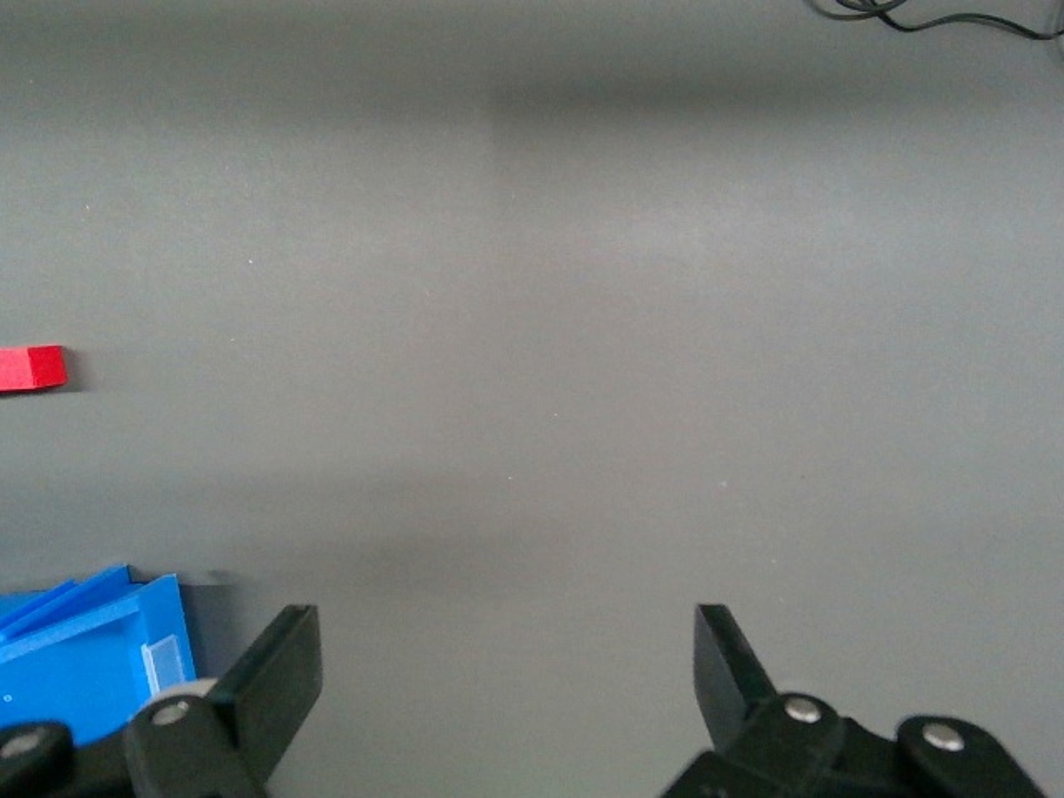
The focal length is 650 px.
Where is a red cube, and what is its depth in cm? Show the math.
Position in the image: (29, 369)
Edge pixels: (31, 345), (34, 392)
Apparent size = sqrt((34 - 31)^2 + (392 - 345)^2) = 47 px
Real size ≈ 4.0 cm
Distance from the camera = focal length * real size / apparent size = 650 * 4.0 / 47 = 55.3 cm
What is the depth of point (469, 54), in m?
0.522
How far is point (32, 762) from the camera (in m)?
0.093
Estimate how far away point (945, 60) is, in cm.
51.2
